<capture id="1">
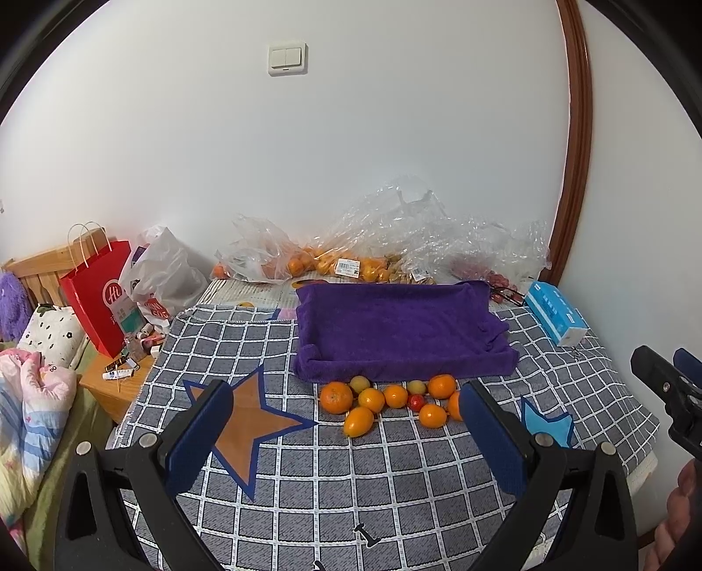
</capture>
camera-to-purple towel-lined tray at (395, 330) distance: 18.4 in
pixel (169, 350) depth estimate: 15.3 in
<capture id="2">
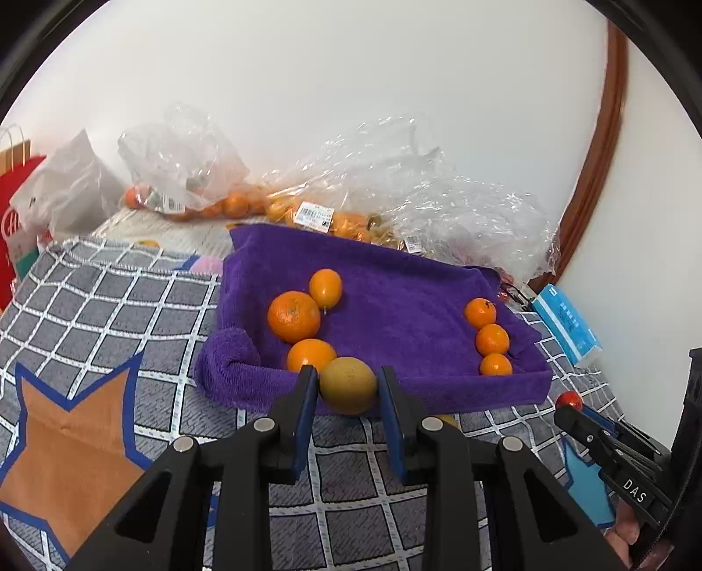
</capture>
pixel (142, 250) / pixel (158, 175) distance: 3.4 in
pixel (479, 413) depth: 8.4 in
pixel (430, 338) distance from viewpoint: 10.7 in
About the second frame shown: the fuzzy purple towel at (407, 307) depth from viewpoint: 12.0 in
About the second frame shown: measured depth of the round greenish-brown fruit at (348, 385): 4.4 in
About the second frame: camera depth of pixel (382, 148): 14.4 in
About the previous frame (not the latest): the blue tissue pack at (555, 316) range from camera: 17.0 in
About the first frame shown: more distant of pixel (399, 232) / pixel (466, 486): pixel (399, 232)
